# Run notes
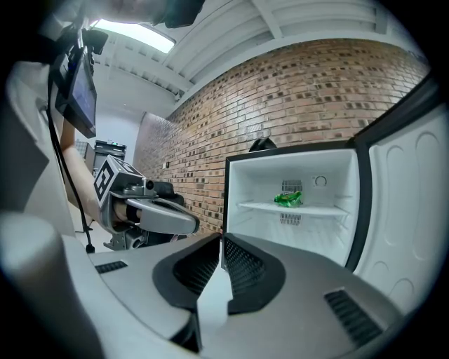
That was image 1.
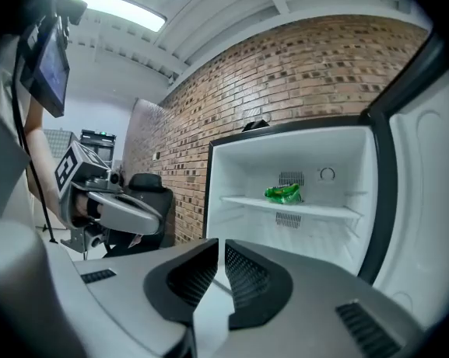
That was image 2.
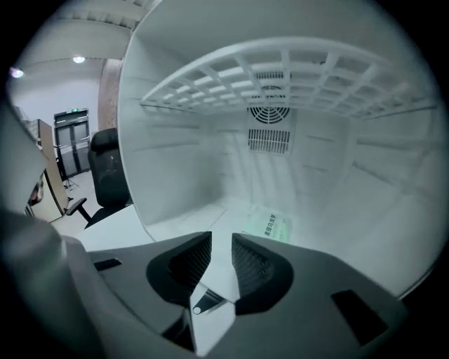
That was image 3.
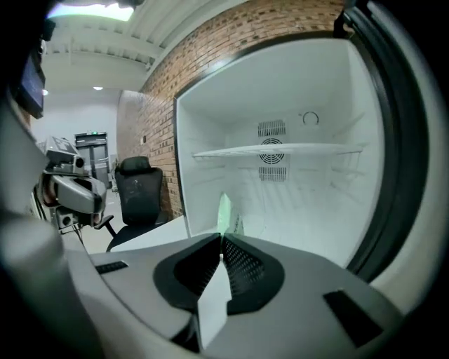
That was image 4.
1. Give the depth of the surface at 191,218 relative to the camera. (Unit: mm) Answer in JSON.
{"estimate_mm": 301}
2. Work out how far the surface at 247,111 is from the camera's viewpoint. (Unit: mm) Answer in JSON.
{"estimate_mm": 298}
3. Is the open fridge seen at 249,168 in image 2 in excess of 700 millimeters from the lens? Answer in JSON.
{"estimate": false}
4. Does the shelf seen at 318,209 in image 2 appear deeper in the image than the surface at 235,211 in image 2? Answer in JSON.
{"estimate": false}
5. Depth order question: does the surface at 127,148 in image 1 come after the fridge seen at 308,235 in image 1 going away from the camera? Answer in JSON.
{"estimate": true}
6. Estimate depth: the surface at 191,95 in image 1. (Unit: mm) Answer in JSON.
{"estimate_mm": 1293}
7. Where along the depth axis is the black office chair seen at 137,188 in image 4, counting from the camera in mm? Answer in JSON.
{"estimate_mm": 876}
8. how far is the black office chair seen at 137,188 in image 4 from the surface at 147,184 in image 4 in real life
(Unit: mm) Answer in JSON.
{"estimate_mm": 106}
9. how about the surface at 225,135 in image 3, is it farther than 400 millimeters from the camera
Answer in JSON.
{"estimate": false}
